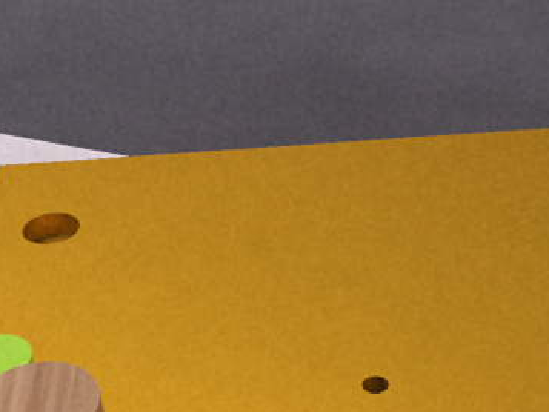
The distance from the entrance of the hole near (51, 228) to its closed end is 0.6 centimeters.
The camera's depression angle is 33°.
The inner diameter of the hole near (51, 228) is 1.4 centimeters.
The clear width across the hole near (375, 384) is 0.6 centimeters.
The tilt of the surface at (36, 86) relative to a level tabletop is 0°.
